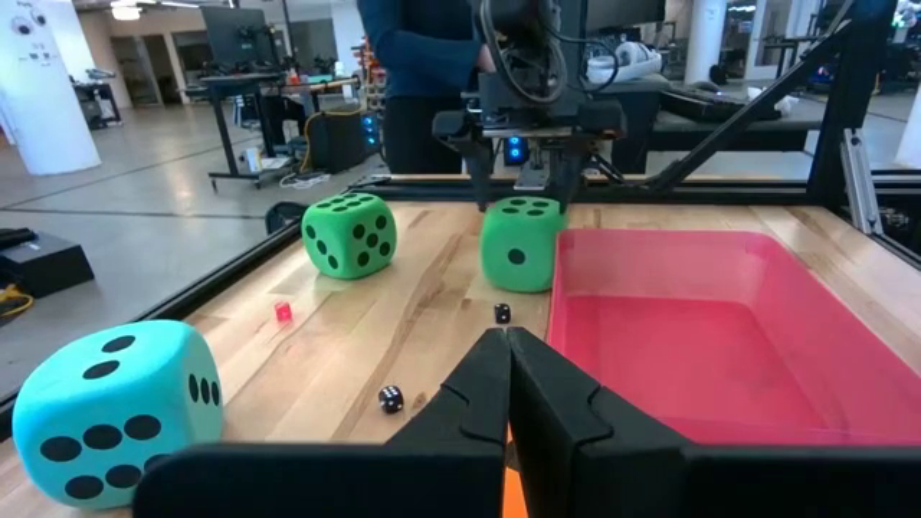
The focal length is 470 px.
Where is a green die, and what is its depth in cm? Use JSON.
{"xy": [347, 225], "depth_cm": 49.8}
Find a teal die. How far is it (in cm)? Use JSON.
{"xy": [120, 397], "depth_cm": 24.3}
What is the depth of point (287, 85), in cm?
433.1
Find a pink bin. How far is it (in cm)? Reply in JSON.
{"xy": [698, 321], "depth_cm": 41.0}
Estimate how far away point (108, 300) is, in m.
2.42
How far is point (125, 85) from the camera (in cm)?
540.1
